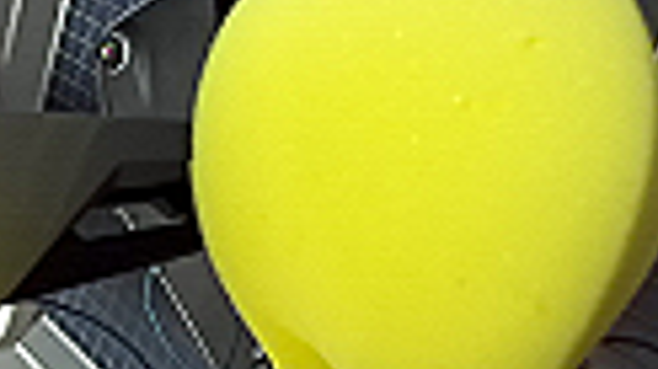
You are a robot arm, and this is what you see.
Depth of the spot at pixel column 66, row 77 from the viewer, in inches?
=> about 43.2 inches
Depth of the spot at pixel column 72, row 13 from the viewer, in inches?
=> about 42.2 inches
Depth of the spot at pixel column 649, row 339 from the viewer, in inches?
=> about 25.0 inches
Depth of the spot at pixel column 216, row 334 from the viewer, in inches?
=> about 20.8 inches
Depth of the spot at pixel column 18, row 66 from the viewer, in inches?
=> about 41.5 inches
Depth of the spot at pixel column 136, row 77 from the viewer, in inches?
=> about 24.3 inches
